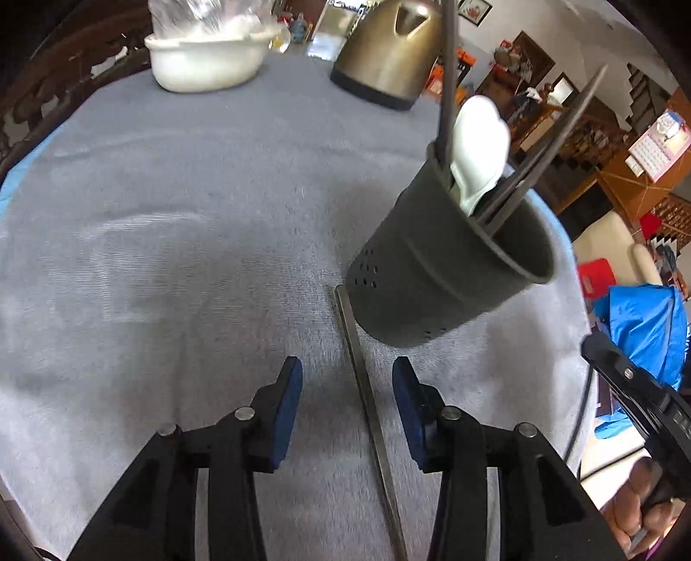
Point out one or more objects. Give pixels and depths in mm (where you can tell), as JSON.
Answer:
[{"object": "brass-coloured kettle", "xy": [388, 47]}, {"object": "single metal chopstick", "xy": [366, 401], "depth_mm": 119}, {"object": "white bowl", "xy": [202, 61]}, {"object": "white spoon", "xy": [479, 151]}, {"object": "dark perforated utensil holder", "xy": [436, 276]}]

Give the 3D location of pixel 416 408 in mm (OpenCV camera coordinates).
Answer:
(24, 38, 81)

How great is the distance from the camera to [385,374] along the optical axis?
128 mm

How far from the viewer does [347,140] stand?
209mm

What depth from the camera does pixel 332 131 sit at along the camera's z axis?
8.22 inches

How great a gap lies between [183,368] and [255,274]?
0.189ft

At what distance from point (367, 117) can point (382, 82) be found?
3.93 inches

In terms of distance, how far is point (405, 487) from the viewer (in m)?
0.104

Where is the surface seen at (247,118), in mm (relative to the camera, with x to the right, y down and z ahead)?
(-84, -154, 181)

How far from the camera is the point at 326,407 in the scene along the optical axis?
0.364 ft

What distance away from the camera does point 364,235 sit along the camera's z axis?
163 mm

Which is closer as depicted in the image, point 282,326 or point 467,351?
point 282,326

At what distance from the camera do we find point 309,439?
0.102m

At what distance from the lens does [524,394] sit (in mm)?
158

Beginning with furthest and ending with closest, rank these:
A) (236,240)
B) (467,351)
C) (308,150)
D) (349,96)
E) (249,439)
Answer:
(349,96)
(308,150)
(467,351)
(236,240)
(249,439)

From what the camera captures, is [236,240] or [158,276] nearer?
[158,276]

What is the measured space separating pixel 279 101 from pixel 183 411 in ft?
0.898

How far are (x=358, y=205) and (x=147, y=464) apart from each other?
179mm
